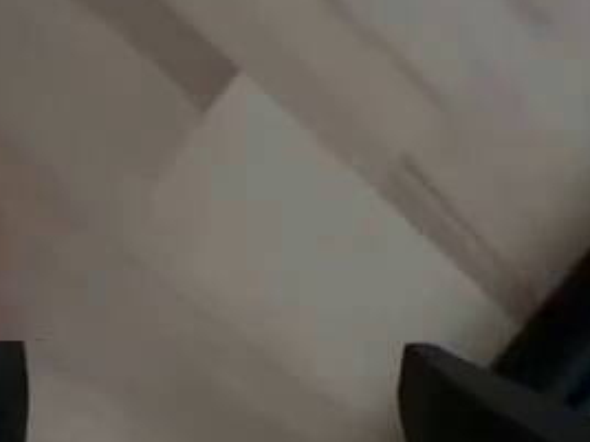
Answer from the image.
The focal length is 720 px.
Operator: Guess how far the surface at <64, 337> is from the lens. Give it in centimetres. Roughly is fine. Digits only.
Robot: 17
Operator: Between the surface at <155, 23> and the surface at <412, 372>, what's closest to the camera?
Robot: surface at <412, 372>
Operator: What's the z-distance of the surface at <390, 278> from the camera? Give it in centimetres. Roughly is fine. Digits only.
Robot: 20
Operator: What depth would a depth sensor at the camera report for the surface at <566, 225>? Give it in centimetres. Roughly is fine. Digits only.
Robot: 22
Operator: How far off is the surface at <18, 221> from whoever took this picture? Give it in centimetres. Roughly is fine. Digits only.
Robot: 16
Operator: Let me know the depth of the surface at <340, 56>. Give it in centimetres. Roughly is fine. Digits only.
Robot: 18
